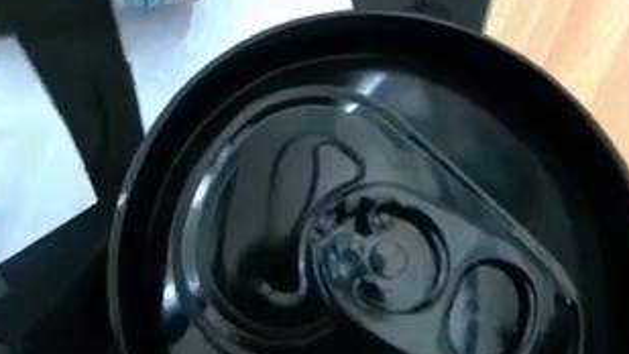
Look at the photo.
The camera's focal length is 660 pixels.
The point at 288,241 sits 8 cm from the camera.
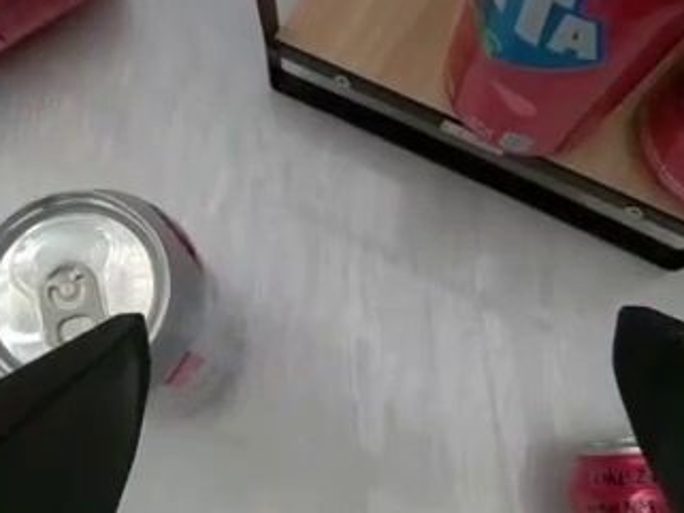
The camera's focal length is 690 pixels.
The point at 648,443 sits 10 cm from the camera.
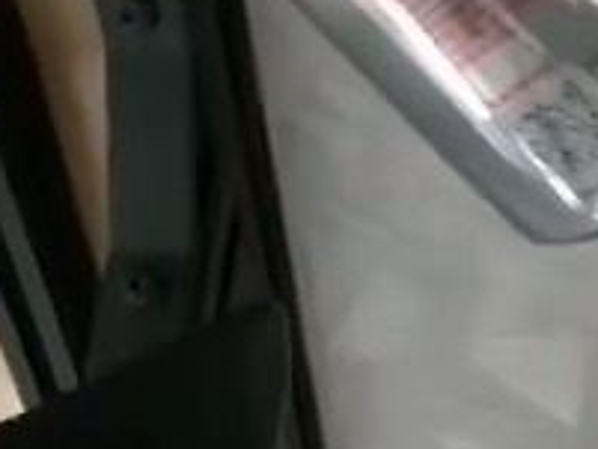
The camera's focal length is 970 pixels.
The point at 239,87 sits 21 cm from the camera.
